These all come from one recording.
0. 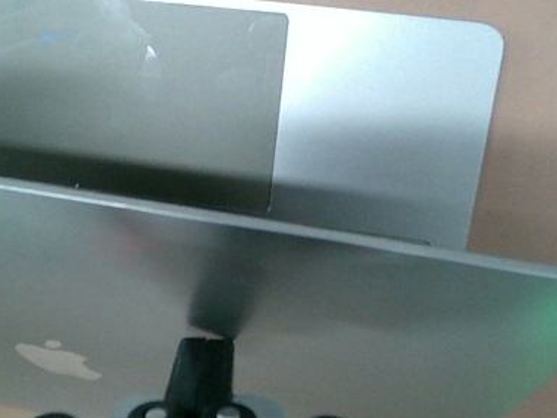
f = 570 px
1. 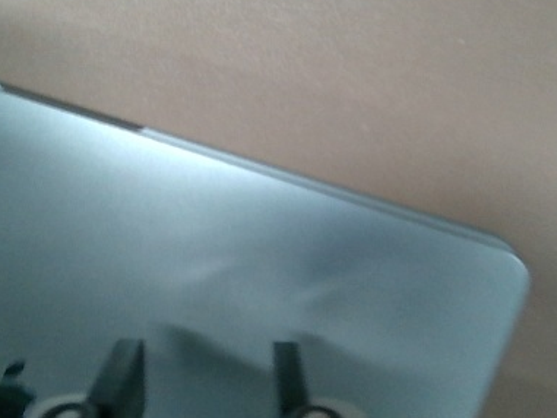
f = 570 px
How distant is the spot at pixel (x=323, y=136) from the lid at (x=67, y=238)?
9 cm
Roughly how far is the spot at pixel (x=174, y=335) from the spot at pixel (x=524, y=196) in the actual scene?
12 cm
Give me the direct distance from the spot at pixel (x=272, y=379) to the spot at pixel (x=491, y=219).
9 cm
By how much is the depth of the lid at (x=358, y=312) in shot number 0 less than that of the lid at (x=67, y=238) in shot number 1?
5 cm
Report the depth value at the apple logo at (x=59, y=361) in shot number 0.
19 cm
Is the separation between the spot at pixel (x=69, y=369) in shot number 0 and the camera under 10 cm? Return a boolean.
false
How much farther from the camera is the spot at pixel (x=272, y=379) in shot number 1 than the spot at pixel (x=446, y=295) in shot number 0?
6 cm
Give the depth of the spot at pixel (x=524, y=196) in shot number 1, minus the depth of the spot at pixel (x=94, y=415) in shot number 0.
-5 cm
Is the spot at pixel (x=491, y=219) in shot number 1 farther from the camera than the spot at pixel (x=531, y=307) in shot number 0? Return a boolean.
true
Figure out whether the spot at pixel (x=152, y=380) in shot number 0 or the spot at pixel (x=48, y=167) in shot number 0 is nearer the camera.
the spot at pixel (x=152, y=380) in shot number 0
